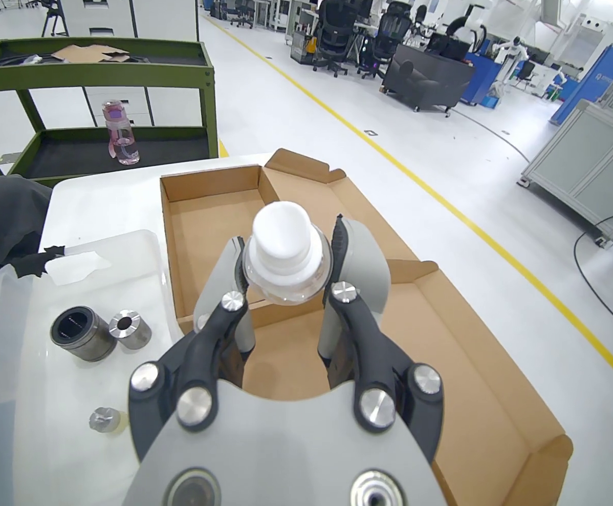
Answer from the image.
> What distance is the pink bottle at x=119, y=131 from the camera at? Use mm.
778
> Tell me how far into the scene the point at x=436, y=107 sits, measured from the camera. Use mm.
3467
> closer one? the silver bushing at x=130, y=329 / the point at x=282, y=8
silver bushing at x=130, y=329
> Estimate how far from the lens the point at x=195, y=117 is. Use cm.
181.2
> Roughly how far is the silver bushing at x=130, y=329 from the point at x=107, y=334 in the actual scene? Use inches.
1.7
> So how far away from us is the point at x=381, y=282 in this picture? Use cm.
10.4
